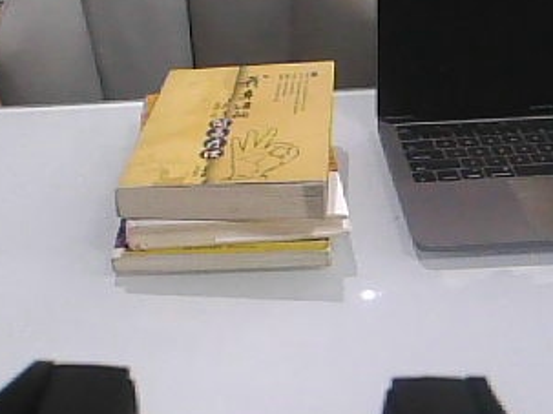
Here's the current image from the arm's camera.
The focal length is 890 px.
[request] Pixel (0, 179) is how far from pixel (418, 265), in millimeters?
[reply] Roughly 362mm
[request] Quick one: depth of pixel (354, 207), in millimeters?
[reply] Roughly 696mm
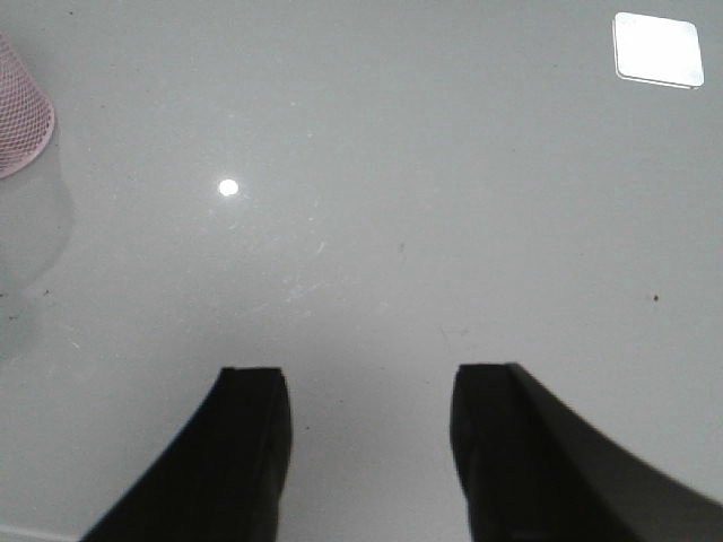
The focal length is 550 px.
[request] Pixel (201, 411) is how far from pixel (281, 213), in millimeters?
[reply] Roughly 250mm
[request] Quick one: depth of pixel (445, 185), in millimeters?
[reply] Roughly 352mm
